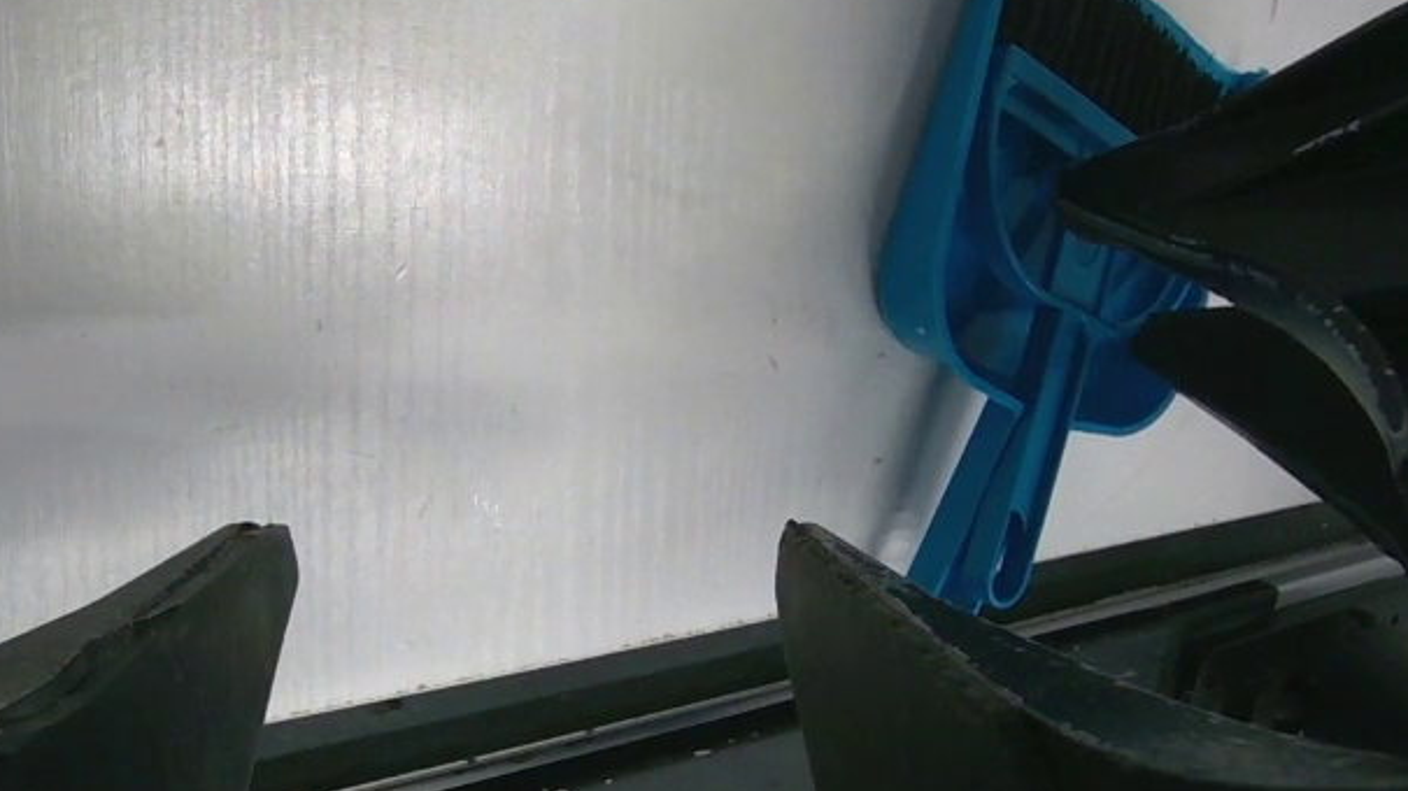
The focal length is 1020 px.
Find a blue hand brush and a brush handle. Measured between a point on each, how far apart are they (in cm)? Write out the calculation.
Blue hand brush: pixel (1076, 73), depth ≈ 24.4 cm
Brush handle: pixel (978, 545), depth ≈ 25.2 cm
Offset in the image plane ≈ 11.7 cm
Depth offset = 25.2 − 24.4 = 0.8 cm
Straight-line distance = √(offset in the image plane² + depth offset²) = √(11.7² + 0.8²) = 11.7 cm
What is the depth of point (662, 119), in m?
0.211
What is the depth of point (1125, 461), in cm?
32.3
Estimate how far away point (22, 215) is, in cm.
16.1
